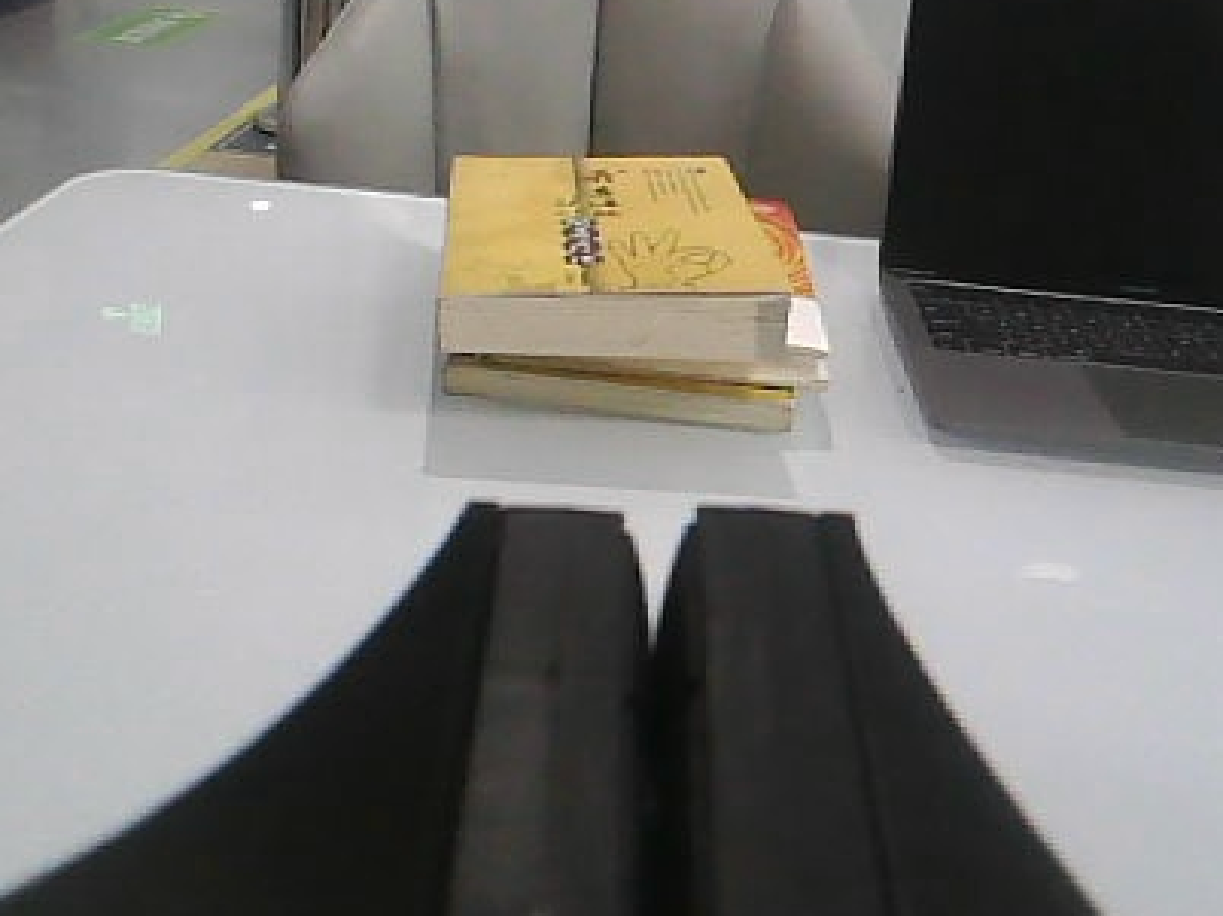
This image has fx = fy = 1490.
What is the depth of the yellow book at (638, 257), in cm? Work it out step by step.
Physical span: about 14.4 cm
Edge pixels: (444, 251), (781, 262)
Apparent span = sqrt((781 - 444)^2 + (262 - 251)^2) = 337 px
Depth = focal length * physical span / apparent span = 1490 * 14.4 / 337 = 63.7 cm
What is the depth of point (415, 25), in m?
1.114
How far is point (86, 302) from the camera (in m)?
0.707
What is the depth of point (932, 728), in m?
0.087
